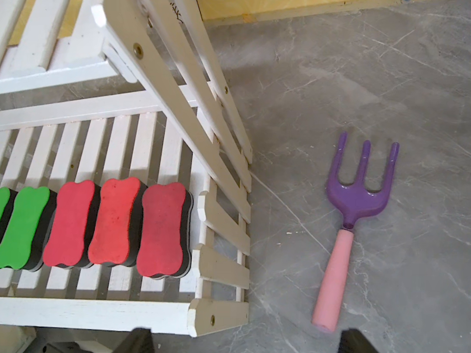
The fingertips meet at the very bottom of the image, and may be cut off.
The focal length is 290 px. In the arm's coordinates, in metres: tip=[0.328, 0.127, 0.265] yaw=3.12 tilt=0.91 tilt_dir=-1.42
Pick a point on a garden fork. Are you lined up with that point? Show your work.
Garden fork: pixel (351, 203)
Where the gripper would land if lowered straight down: (291, 328)
Offset right in the picture ~ 0.079 m
Offset up in the picture ~ 0.128 m
Picture right, in the arm's axes = (cos(yaw), sin(yaw)) = (cos(3.12), sin(3.12)) = (-1.000, 0.022)
Picture up, in the arm's axes = (-sin(yaw), cos(yaw)) = (-0.022, -1.000)
Move = offset right * picture right + offset up * picture up = 0.079 * (-1.000, 0.022) + 0.128 * (-0.022, -1.000) = (-0.082, -0.126) m
New position = tip + move = (0.328, 0.127) + (-0.082, -0.126) = (0.246, 0.001) m
Distance to move = sqrt((-0.082)**2 + (-0.126)**2) = 0.150 m
Lined up (within 0.02 m)? 0.150 >= 0.02, so no
